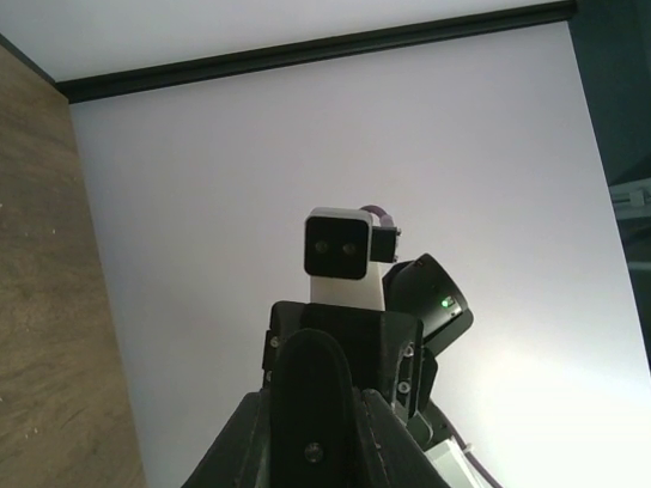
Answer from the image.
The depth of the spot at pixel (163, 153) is 81 centimetres.
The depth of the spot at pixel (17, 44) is 63 centimetres.
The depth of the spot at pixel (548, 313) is 88 centimetres.
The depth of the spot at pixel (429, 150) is 87 centimetres.
